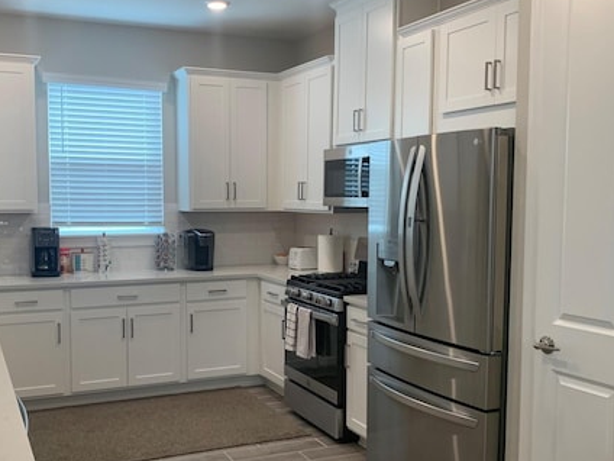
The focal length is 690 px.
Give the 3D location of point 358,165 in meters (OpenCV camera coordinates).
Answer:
(0.30, -0.39, 4.22)

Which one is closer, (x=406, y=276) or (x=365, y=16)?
(x=406, y=276)

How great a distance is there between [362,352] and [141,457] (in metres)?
1.39

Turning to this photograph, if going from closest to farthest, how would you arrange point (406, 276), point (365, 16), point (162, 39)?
point (406, 276) → point (365, 16) → point (162, 39)

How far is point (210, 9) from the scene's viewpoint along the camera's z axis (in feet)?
15.8

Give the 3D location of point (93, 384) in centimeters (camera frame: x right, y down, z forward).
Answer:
(-150, 108, 471)

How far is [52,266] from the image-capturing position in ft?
15.9

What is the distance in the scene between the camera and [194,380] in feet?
16.7

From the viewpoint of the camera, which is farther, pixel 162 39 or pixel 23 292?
pixel 162 39

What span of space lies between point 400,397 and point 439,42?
1802 mm

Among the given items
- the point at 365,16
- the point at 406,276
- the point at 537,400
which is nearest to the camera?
the point at 537,400

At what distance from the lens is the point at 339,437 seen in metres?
4.09

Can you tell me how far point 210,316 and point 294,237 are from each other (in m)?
1.25

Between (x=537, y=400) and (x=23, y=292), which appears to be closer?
(x=537, y=400)

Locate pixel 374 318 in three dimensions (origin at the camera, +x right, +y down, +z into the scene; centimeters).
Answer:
(34, 45, 356)

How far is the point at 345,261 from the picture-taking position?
500 centimetres

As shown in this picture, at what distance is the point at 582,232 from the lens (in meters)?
2.55

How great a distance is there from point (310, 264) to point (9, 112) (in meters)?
2.45

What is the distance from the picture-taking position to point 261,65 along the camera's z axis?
230 inches

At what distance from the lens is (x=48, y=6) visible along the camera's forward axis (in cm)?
469

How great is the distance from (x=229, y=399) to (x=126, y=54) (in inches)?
109

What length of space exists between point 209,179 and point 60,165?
45.3 inches

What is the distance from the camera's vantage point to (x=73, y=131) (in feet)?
17.1
